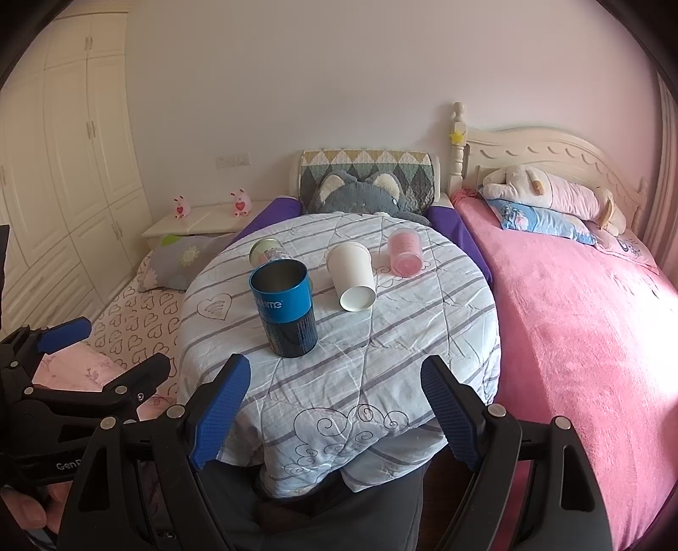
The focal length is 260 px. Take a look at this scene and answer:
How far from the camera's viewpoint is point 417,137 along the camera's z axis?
46.01 inches

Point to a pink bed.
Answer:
(593, 339)

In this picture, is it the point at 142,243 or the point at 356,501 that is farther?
the point at 142,243

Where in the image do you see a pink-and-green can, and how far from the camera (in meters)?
(266,250), 0.414 meters

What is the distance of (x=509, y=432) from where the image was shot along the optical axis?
6.0 centimetres

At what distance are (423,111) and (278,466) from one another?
1497mm

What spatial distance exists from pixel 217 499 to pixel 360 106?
158.6cm

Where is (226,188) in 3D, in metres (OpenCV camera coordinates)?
(-0.712, -0.677, 1.549)

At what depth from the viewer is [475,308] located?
370 millimetres

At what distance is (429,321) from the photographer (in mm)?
354

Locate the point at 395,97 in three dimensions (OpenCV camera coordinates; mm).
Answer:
(320, -994, 1054)

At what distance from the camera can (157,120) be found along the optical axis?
49.69 inches

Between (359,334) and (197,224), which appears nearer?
(359,334)

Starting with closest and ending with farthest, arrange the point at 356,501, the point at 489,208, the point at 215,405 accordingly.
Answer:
the point at 215,405 < the point at 356,501 < the point at 489,208

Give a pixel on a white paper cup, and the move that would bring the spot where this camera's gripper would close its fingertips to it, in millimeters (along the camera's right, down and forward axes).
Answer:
[351, 276], offset (24, -57, 241)

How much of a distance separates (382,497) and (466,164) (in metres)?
1.46

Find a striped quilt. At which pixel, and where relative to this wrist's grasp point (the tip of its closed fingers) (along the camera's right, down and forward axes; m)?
[381,339], offset (0.062, 0.028, 0.208)

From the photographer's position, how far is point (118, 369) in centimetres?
59.1

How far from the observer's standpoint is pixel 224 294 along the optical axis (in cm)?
42.9

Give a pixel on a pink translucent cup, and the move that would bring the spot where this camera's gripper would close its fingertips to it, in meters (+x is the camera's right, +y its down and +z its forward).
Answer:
(405, 251), offset (0.117, -0.100, 0.288)

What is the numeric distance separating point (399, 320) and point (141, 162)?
2246mm

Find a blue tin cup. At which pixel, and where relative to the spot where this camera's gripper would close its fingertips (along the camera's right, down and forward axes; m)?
(287, 308), offset (-0.050, -0.018, 0.142)

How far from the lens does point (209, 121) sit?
1.27 m
